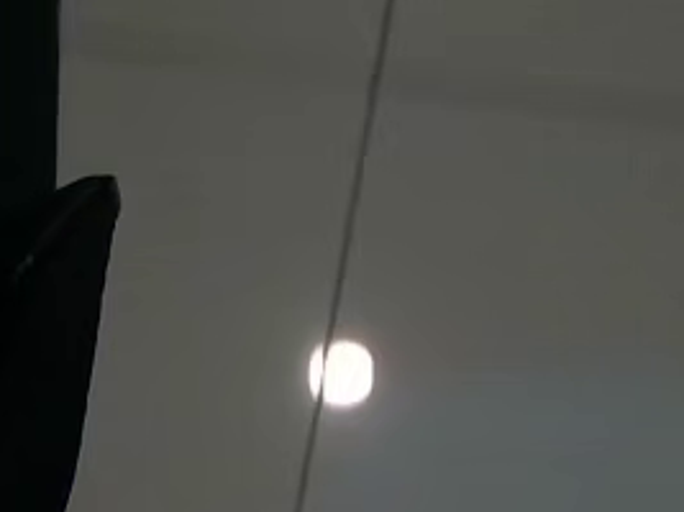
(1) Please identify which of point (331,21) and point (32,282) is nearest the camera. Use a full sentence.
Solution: Comparing how far point (331,21) and point (32,282) are from the camera, the nearer is point (32,282).
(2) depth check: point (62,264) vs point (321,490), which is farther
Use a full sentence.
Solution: Of point (62,264) and point (321,490), the camera is farther from point (321,490).
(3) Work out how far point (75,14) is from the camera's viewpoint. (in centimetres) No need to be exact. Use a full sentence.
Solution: The scene depth at point (75,14) is 64cm.
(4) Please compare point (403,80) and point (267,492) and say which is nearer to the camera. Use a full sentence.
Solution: Comparing point (403,80) and point (267,492), the smaller distance from the camera belongs to point (403,80).
